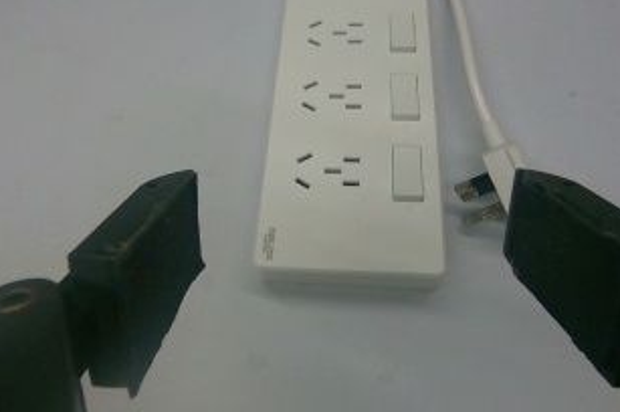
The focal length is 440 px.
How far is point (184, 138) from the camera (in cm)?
25.8
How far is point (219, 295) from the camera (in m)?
0.215
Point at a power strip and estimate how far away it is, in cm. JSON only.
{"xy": [350, 233], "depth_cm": 19.9}
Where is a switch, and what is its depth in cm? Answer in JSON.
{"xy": [406, 154], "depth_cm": 21.2}
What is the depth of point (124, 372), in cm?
7.0
